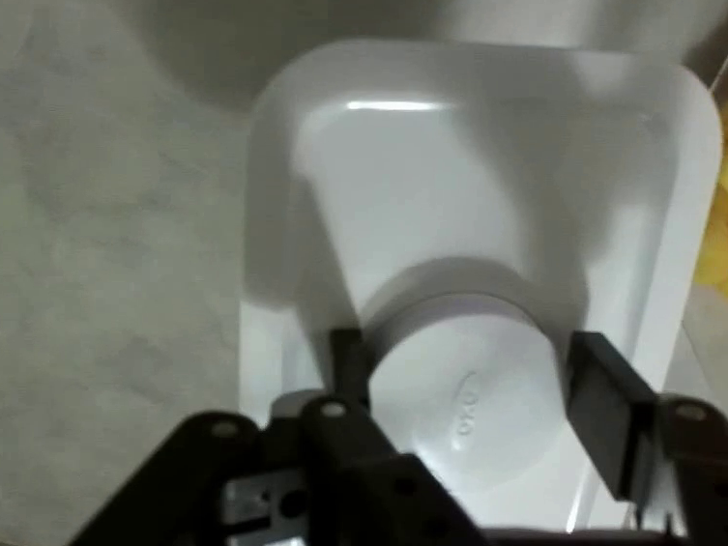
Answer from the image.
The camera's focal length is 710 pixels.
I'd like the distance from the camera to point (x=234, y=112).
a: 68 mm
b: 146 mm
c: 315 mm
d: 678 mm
c
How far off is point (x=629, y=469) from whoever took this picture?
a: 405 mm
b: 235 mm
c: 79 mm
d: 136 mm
d
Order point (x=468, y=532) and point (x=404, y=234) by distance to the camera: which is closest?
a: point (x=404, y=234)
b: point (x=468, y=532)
b
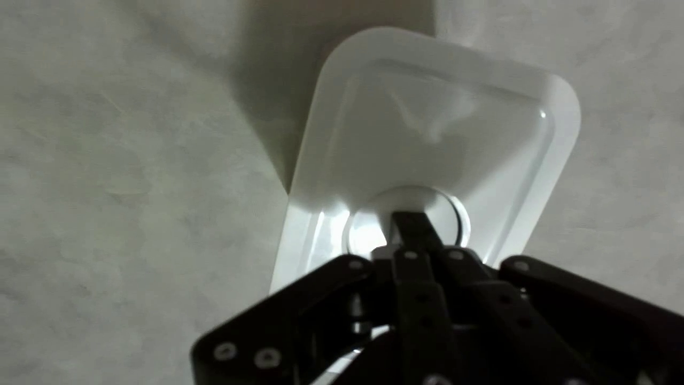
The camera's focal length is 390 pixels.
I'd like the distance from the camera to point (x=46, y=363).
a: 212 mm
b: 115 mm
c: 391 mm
c
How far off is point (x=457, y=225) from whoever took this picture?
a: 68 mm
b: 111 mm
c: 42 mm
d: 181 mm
d
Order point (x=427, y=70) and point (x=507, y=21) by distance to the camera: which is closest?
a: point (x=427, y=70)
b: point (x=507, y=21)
a
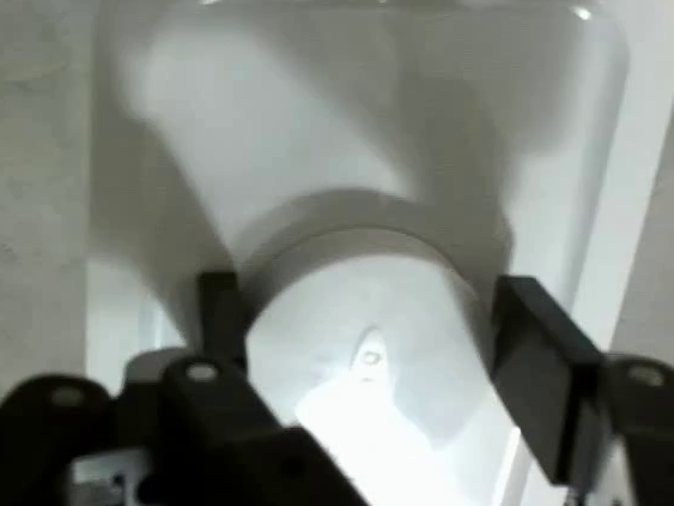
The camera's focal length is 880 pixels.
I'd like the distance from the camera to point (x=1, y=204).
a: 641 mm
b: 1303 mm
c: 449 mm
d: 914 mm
c
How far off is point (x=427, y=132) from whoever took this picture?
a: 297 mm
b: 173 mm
b
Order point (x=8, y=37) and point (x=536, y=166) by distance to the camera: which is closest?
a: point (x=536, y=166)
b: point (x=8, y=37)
a
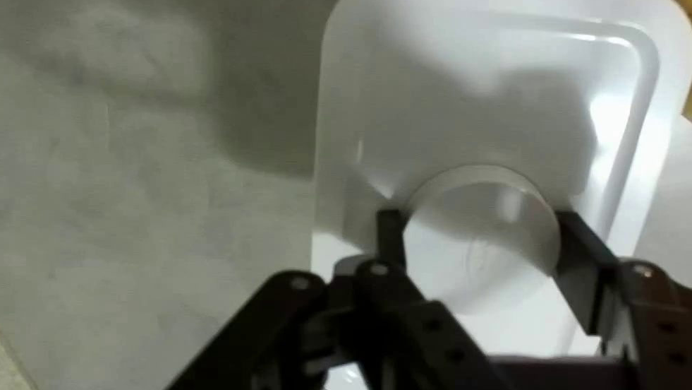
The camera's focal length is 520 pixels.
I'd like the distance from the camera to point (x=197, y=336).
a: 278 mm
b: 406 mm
b
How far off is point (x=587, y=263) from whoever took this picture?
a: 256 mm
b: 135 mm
b
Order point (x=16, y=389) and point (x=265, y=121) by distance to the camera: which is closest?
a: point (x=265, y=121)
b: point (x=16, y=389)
a
